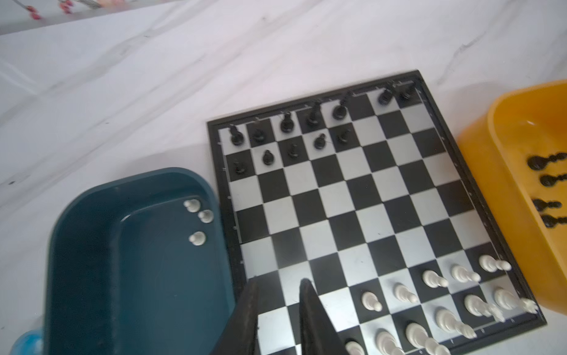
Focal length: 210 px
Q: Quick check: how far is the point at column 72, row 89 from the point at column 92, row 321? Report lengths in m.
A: 0.319 m
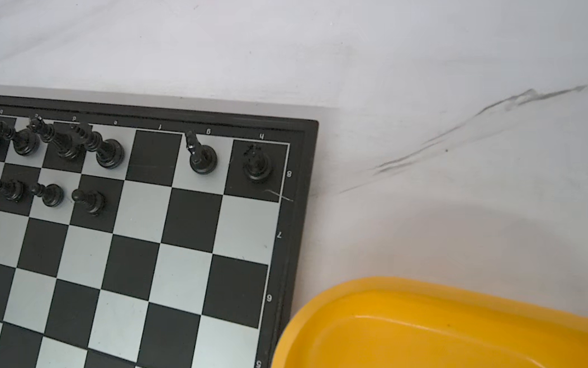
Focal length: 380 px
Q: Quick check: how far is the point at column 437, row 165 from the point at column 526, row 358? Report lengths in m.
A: 0.106 m
